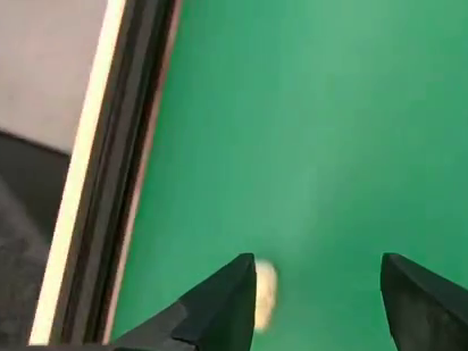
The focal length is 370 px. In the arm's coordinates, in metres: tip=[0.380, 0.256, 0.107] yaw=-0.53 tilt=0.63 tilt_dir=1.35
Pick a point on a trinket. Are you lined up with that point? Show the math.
Trinket: pixel (265, 291)
Going straight down, the gripper lands at: (341, 284)
Error right in the image ≈ -0.039 m
Error up in the image ≈ -0.003 m
Image right, in the arm's axes = (cos(yaw), sin(yaw)) = (cos(-0.53), sin(-0.53)) = (0.863, -0.506)
Image up, in the arm's axes = (-sin(yaw), cos(yaw)) = (0.506, 0.863)
Move = error right × image right + error up × image up = -0.039 × (0.863, -0.506) + (-0.003) × (0.506, 0.863) = (-0.035, 0.017) m
Goal = tip + move = (0.380, 0.256) + (-0.035, 0.017) = (0.345, 0.273) m
Length of the move = √((-0.035)² + 0.017²) = 0.039 m
Lined up (within 0.02 m)? 0.039 ≥ 0.02, so no
